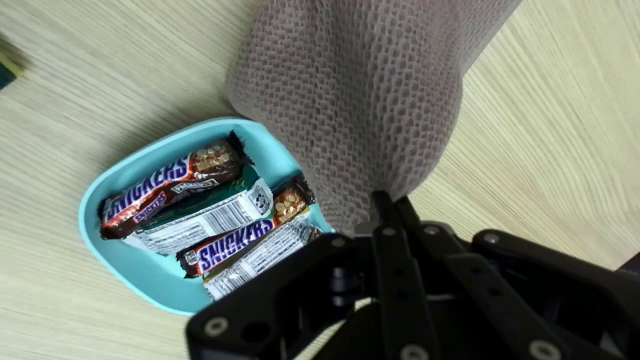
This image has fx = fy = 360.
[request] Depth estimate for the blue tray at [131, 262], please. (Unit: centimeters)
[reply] About 31.9 cm.
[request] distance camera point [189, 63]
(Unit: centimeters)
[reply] Maybe 26.3 cm.
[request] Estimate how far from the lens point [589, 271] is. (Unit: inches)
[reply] It's roughly 4.0 in from the lens.
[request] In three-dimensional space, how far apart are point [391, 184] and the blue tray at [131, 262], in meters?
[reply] 0.263 m
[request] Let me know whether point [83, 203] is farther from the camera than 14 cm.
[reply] yep
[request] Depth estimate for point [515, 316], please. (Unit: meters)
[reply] Estimated at 0.078 m.
